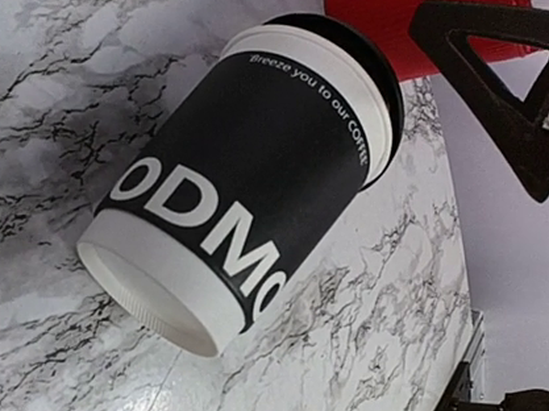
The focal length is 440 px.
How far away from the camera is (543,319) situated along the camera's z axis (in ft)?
1.83

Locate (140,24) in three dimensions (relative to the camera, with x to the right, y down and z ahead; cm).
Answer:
(-6.1, -8.4, 18.8)

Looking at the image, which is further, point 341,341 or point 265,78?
point 341,341

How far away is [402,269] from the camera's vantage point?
378mm

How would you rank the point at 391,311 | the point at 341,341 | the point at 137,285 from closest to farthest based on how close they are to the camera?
the point at 137,285, the point at 341,341, the point at 391,311

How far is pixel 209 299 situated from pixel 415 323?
1.053ft

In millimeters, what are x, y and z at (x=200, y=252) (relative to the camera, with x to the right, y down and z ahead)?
(-21, 13, 122)

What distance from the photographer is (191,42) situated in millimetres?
213

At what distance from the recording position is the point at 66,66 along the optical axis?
0.16 m

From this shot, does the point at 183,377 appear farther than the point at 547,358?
No

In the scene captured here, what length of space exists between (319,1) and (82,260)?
10.72 inches

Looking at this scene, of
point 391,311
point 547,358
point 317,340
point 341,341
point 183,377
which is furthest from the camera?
point 547,358

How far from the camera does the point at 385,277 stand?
13.74 inches

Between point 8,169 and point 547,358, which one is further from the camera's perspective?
point 547,358

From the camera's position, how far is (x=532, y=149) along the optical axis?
131 millimetres

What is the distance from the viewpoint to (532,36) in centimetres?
12.3

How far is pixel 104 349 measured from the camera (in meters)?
0.16

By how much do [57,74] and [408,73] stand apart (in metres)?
0.27

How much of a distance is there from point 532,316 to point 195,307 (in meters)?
0.62

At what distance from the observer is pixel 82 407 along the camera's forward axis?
0.476 feet

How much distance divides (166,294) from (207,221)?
0.02 metres

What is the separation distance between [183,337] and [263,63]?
97 millimetres

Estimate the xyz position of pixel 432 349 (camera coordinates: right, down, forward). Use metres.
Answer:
(0.165, 0.147, 0.424)
